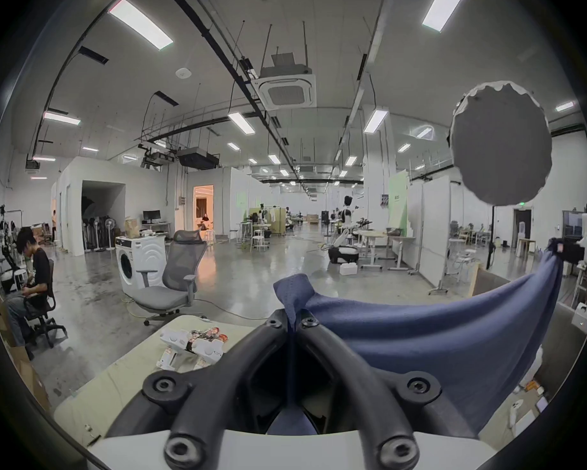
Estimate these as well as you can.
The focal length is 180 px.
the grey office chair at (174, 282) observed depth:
1.58 m
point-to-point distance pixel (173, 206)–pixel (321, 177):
6.38 m
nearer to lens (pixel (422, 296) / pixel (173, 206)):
Pixel (422, 296)
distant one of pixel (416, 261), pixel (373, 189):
Pixel (373, 189)
